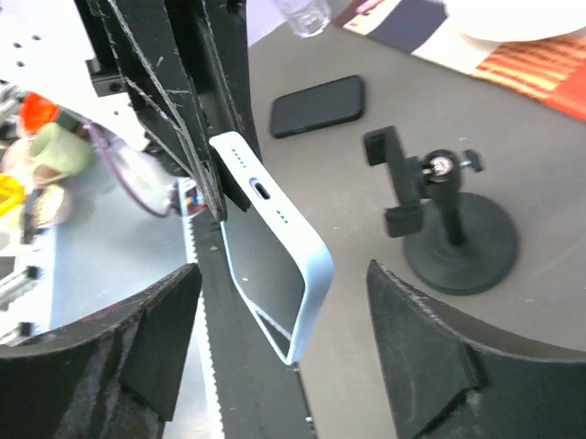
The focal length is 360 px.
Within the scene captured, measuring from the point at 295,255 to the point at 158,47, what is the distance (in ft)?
0.299

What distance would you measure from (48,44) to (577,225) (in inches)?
22.72

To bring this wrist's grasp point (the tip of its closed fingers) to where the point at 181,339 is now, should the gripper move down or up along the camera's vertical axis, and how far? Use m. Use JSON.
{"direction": "down", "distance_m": 0.021}

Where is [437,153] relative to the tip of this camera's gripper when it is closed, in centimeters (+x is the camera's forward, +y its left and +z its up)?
(9.8, -10.3, 6.8)

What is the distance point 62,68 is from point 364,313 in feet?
1.428

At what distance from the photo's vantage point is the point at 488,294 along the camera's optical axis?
13.98 inches

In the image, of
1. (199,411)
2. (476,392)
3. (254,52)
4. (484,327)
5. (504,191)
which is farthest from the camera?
(254,52)

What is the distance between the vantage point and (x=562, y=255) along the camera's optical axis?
0.338 meters

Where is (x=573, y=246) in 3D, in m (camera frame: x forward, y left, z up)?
(0.336, -0.266, -0.023)

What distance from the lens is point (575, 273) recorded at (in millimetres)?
328

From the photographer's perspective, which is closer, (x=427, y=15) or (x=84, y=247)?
(x=427, y=15)

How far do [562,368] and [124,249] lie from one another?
26.77 inches

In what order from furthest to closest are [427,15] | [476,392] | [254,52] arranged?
[254,52] → [427,15] → [476,392]

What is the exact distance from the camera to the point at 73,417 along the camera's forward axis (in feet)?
0.208

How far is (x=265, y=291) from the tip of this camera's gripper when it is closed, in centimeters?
3.3

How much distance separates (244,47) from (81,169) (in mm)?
797

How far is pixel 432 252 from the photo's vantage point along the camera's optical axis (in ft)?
1.265

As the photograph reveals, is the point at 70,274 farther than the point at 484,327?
Yes

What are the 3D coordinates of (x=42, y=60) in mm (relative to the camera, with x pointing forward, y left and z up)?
(386, 273, 176)

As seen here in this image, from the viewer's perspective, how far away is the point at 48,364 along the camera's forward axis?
56 mm

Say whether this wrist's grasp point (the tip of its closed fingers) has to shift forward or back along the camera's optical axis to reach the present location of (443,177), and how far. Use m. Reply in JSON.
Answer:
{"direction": "forward", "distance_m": 0.093}

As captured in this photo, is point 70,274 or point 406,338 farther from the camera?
point 70,274

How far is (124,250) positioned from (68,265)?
0.159m

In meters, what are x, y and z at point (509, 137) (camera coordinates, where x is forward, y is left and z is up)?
(0.400, -0.244, 0.096)

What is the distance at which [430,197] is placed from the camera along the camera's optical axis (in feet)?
0.861

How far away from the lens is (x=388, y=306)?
12.1cm

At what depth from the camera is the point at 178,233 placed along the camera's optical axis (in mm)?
586
